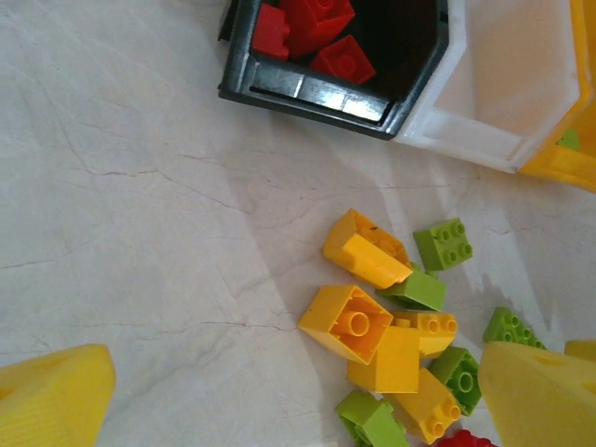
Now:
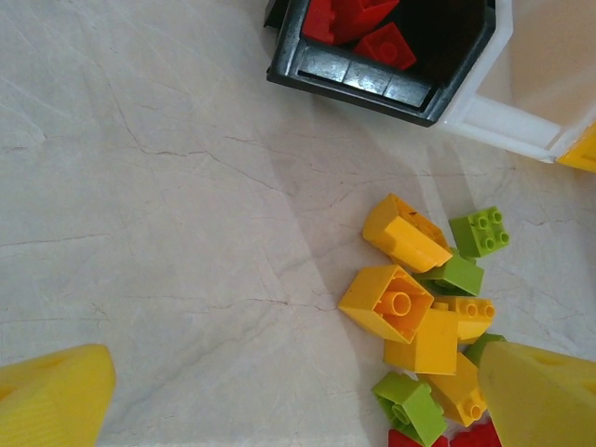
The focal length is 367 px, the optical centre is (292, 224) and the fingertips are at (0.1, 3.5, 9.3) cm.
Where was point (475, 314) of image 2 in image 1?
[437, 329]
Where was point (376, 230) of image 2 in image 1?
[335, 247]
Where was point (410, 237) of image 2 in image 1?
[369, 253]
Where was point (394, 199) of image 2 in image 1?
[353, 215]
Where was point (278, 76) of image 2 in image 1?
[230, 93]
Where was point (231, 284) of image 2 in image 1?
[185, 308]
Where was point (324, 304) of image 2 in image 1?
[283, 323]
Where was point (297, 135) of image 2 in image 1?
[255, 151]
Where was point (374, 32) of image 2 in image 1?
[332, 45]
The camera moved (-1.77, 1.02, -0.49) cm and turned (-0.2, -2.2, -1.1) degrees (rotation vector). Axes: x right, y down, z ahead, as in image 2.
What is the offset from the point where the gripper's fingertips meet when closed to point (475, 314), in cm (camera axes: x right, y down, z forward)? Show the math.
Match in image 1: (437, 329)
Lens distortion: small
With the camera's turn undone = (437, 329) rotated by (0.2, 2.2, 1.1) degrees = (451, 332)
Parallax in x = 451 - 475 = -24 px
Pixels from centre = 451 - 292 = 159 px
Depth = (focal length × move right - pixels from centre × move ahead) / parallax = (367 × (-1.77) - 159 × (-0.49)) / (-24) = (-649.59 - (-77.91)) / (-24) = -571.68 / (-24) = 23.8 cm
Right of the camera = (x - centre x) × depth / focal length = (475 - 292) × 23.8 / 367 = 11.9 cm
Down from the camera = (y - centre y) × depth / focal length = (314 - 224) × 23.8 / 367 = 5.8 cm
From the fingertips = (right, down, depth) - fingertips = (11.9, 5.8, 23.8) - (0.1, 3.5, 9.3) = (11.8, 2.3, 14.5) cm
Would the fingertips close on that exact spot? no
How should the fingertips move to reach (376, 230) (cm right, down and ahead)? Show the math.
Match in image 1: (335, 247)
Lens distortion: small
With the camera's turn undone = (335, 247) rotated by (0.2, 2.2, 1.1) degrees = (349, 247)
Parallax in x = 349 - 376 = -27 px
Pixels from centre = 349 - 292 = 57 px
Depth = (focal length × move right - pixels from centre × move ahead) / parallax = (367 × (-1.77) - 57 × (-0.49)) / (-27) = (-649.59 - (-27.93)) / (-27) = -621.66 / (-27) = 23.0 cm
Right of the camera = (x - centre x) × depth / focal length = (376 - 292) × 23.0 / 367 = 5.3 cm
Down from the camera = (y - centre y) × depth / focal length = (230 - 224) × 23.0 / 367 = 0.4 cm
From the fingertips = (right, down, depth) - fingertips = (5.3, 0.4, 23.0) - (0.1, 3.5, 9.3) = (5.2, -3.1, 13.7) cm
Would the fingertips close on that exact spot? no
